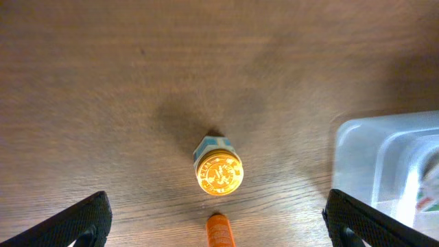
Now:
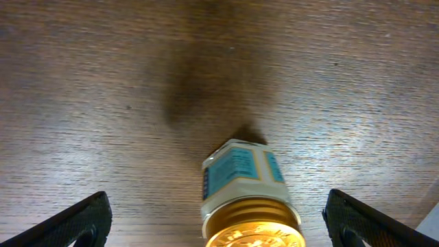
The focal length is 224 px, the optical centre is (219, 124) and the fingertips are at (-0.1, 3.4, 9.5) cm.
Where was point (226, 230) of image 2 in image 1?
[205, 162]
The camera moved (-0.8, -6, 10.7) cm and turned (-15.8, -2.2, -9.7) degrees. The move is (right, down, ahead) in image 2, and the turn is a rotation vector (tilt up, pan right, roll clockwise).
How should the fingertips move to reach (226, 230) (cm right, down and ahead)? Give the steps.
In image 1: (205, 162)
Lens distortion: small
With the camera's turn undone = (205, 162) rotated by (15.8, 2.2, 9.7) degrees = (213, 98)
Parallax in y = 98 − 230 = -132 px
Pixels from centre = 98 − 124 = -26 px
Depth = (focal length × move down − pixels from centre × move ahead) / parallax = (224 × (-6) − (-26) × 10.7) / (-132) = (-1344 − (-278.2)) / (-132) = -1065.8 / (-132) = 8.1 cm
Right of the camera = (x − centre x) × depth / focal length = (226 − 219) × 8.1 / 224 = 0.3 cm
Down from the camera = (y − centre y) × depth / focal length = (230 − 124) × 8.1 / 224 = 3.8 cm
Offset = (right, down, depth) − fingertips = (0.3, 3.8, 8.1) − (-0.1, 3.4, 9.5) = (0.4, 0.4, -1.4) cm
Between the fingers? yes
